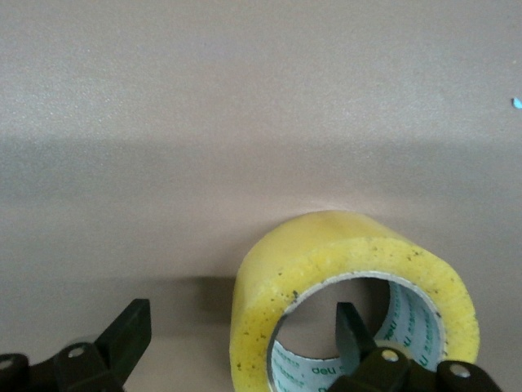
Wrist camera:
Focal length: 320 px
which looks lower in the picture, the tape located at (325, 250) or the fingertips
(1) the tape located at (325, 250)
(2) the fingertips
(2) the fingertips
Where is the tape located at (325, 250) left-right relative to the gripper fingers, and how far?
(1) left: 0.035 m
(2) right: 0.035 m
(2) right: 0.035 m
